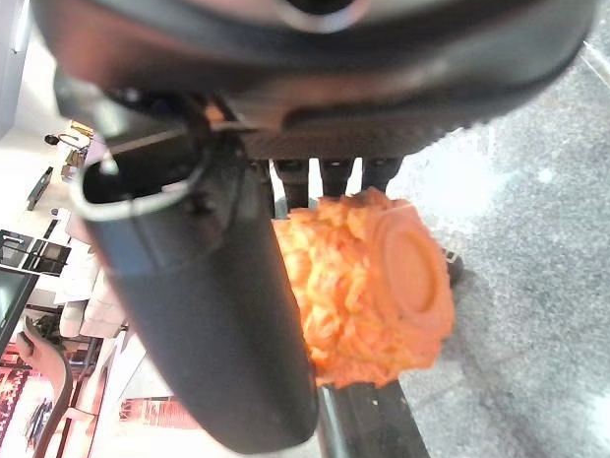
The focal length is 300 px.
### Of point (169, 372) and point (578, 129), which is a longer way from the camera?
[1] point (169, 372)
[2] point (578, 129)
[2]

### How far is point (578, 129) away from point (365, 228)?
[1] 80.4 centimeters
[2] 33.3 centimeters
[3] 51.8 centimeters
[3]

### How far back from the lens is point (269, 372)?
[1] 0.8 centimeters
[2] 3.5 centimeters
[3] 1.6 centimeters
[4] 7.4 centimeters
[4]

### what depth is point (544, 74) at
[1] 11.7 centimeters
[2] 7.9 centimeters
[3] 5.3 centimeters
[3]

